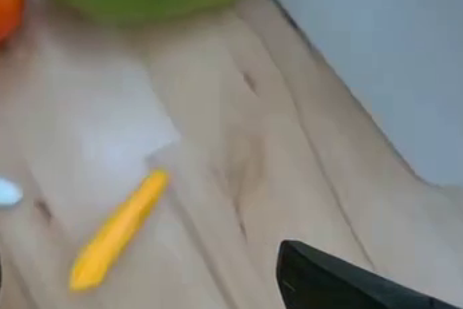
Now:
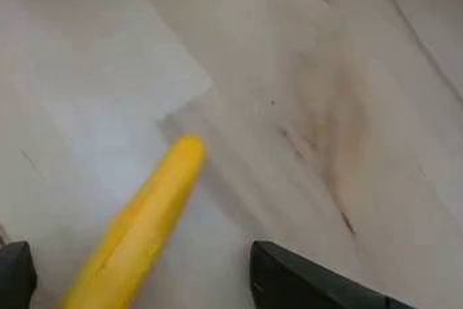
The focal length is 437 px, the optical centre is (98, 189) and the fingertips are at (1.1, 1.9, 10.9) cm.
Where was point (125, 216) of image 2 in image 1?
[119, 209]
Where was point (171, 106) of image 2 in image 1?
[153, 147]
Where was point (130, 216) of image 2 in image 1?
[122, 210]
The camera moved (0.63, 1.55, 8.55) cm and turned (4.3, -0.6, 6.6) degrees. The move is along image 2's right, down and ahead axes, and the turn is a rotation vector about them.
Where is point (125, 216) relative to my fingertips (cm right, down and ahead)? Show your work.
Same point in image 1: (119, 209)
Lens distortion: small
Corrected for the turn = (119, 209) rotated by (-4.3, 0.6, -6.6) degrees = (128, 239)
Disparity in y = 239 - 216 = 23 px
Pixels from centre = 239 - 189 = 50 px
Depth = (focal length * move down - pixels from centre * move ahead) / disparity = (437 * 1.55 - 50 * 8.55) / 23 = (677.35 - 427.5) / 23 = 249.85 / 23 = 10.9 cm
Right of the camera = (x - centre x) * depth / focal length = (125 - 98) * 10.9 / 437 = 0.7 cm
Down from the camera = (y - centre y) * depth / focal length = (216 - 189) * 10.9 / 437 = 0.7 cm
From the fingertips = (right, down, depth) - fingertips = (0.7, 0.7, 10.9) - (1.1, 1.9, 10.9) = (-0.4, -1.2, 0.0) cm
Would closing now pinch that exact spot? maybe
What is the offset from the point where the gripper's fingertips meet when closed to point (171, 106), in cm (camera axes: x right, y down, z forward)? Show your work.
Same point in image 1: (153, 147)
Lens distortion: small
Corrected for the turn = (153, 147) rotated by (-4.3, 0.6, -6.6) degrees = (154, 174)
Disparity in y = 174 - 106 = 68 px
Pixels from centre = 174 - 189 = -15 px
Depth = (focal length * move down - pixels from centre * move ahead) / disparity = (437 * 1.55 - (-15) * 8.55) / 68 = (677.35 - (-128.25)) / 68 = 805.6 / 68 = 11.8 cm
Right of the camera = (x - centre x) * depth / focal length = (171 - 98) * 11.8 / 437 = 2.0 cm
Down from the camera = (y - centre y) * depth / focal length = (106 - 189) * 11.8 / 437 = -2.2 cm
From the fingertips = (right, down, depth) - fingertips = (2.0, -2.2, 11.8) - (1.1, 1.9, 10.9) = (0.9, -4.1, 0.9) cm
Would closing now pinch that exact spot? no
